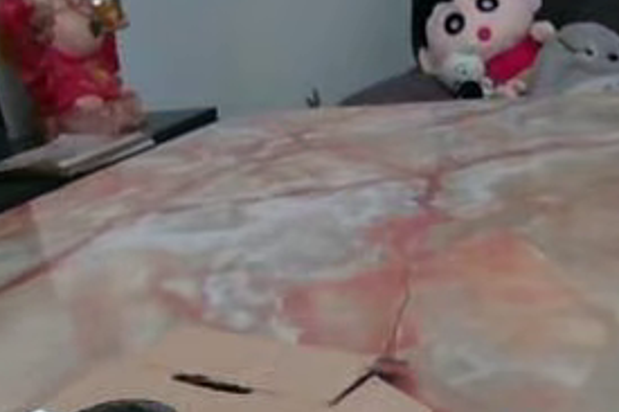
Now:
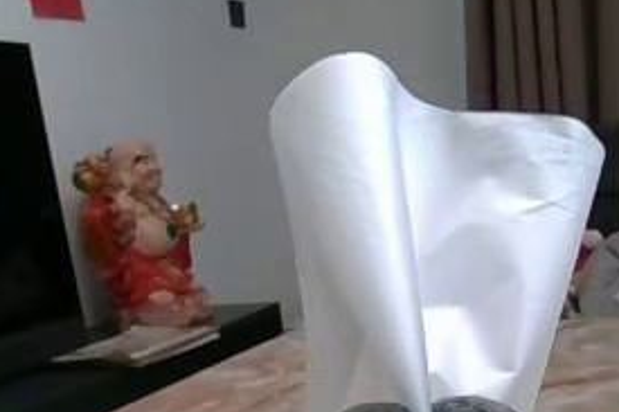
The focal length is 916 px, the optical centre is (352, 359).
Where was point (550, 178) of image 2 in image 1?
moved
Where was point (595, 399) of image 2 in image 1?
[538, 169]
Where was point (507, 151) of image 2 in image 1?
moved
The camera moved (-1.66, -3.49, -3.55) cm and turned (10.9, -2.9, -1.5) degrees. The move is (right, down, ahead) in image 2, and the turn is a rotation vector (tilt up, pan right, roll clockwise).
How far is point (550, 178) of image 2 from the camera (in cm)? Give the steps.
Same point in image 1: it moved, so can't triangulate
Depth ≈ 13.8 cm
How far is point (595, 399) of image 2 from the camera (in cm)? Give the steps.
Same point in image 1: (538, 169)
Lens distortion: small
Corrected for the turn = (538, 169) rotated by (-10.9, 2.9, 1.5) degrees = (585, 350)
Parallax in y = 350 − 399 = -49 px
Pixels from centre = 350 − 359 = -9 px
Depth = (focal length × move down − pixels from centre × move ahead) / parallax = (916 × (-3.49) − (-9) × (-3.55)) / (-49) = (-3196.84 − 31.95) / (-49) = -3228.79 / (-49) = 65.9 cm
